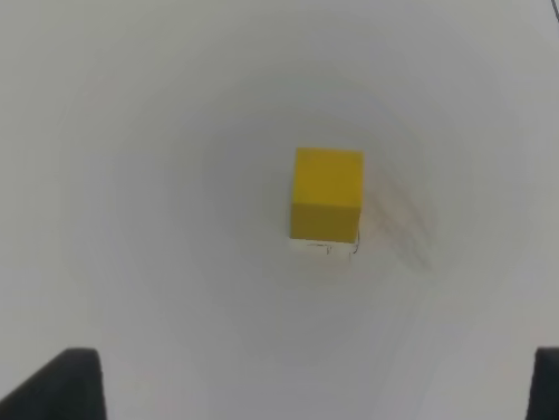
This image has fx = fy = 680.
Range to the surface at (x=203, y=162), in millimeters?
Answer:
391 millimeters
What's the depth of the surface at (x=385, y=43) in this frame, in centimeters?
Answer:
44.3 centimeters
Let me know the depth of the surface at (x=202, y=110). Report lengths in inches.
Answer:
16.3 inches
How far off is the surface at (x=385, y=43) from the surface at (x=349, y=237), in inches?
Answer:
6.1 inches
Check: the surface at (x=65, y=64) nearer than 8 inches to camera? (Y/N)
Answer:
N
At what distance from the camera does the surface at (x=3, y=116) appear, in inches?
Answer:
16.2 inches
